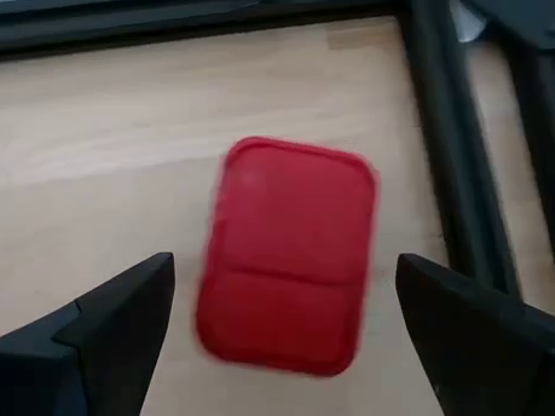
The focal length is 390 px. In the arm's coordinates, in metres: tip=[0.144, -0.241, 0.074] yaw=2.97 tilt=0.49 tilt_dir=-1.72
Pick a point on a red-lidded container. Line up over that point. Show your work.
Red-lidded container: pixel (288, 254)
Spot straight below the gripper: (285, 266)
Offset right in the image ≈ 0.000 m
Offset up in the image ≈ 0.003 m
Image right, in the arm's axes = (cos(yaw), sin(yaw)) = (cos(2.97), sin(2.97)) = (-0.985, 0.171)
Image up, in the arm's axes = (-sin(yaw), cos(yaw)) = (-0.171, -0.985)
Move = offset right × image right + offset up × image up = 0.000 × (-0.985, 0.171) + 0.003 × (-0.171, -0.985) = (-0.001, -0.003) m
Target = tip + move = (0.144, -0.241) + (-0.001, -0.003) = (0.143, -0.244) m
Distance to move = √((-0.001)² + (-0.003)²) = 0.003 m
Lined up already (within 0.02 m)? 0.003 < 0.02, so yes
